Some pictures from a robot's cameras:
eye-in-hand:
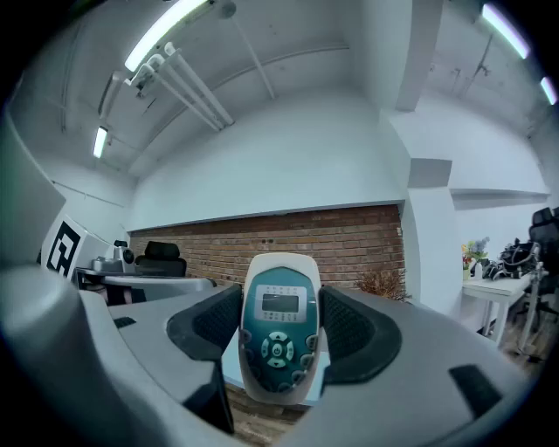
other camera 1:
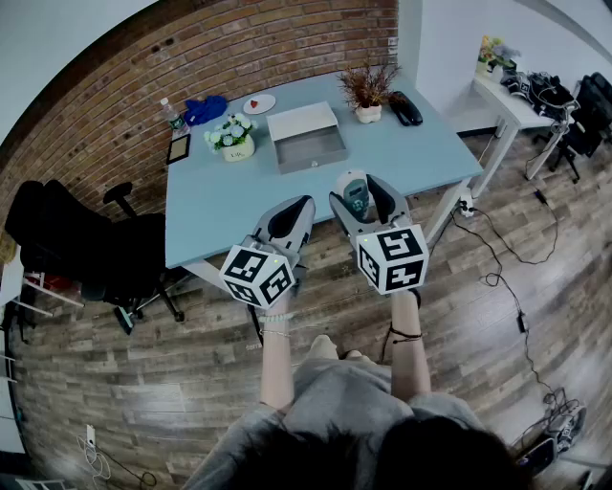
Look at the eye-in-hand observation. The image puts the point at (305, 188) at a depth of 100 centimetres.
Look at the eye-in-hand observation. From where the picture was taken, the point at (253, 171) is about 120 centimetres away.
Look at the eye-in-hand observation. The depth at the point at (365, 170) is 87 centimetres.
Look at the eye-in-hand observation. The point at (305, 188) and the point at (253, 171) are 54 centimetres apart.
